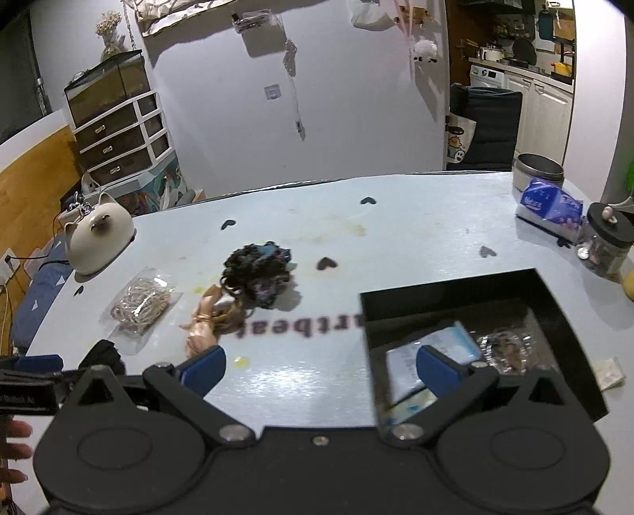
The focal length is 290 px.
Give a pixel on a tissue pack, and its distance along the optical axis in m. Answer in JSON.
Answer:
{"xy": [550, 206], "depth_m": 0.369}

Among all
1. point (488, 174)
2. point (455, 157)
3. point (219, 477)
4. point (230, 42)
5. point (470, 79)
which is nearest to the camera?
point (219, 477)

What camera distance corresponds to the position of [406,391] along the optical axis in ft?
0.81

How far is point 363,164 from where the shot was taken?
1.17 meters

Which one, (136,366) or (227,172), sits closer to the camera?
(136,366)

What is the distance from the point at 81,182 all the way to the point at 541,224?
5.529 feet

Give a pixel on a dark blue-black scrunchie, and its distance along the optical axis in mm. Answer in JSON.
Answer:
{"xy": [258, 273], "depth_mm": 360}

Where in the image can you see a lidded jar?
[606,241]

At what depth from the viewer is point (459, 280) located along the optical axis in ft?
0.88

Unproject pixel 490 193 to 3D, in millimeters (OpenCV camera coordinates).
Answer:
(324, -158, 492)

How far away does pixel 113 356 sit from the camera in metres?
0.30

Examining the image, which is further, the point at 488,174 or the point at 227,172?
the point at 227,172

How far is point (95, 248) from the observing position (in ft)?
1.52

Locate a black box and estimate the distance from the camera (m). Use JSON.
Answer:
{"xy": [551, 303], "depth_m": 0.230}

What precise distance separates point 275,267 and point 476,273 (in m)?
0.26

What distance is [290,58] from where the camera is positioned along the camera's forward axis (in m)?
0.86

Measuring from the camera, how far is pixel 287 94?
3.172 ft

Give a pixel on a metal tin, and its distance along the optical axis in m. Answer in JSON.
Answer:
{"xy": [536, 170], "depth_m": 0.448}

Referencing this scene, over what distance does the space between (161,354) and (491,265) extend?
1.513 ft

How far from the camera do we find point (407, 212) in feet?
1.56

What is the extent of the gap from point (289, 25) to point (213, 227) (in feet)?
2.76

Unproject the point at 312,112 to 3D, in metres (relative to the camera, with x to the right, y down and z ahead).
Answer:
(-0.043, -0.630, 1.022)

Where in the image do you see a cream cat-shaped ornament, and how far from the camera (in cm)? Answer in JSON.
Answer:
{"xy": [99, 234], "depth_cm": 46.6}
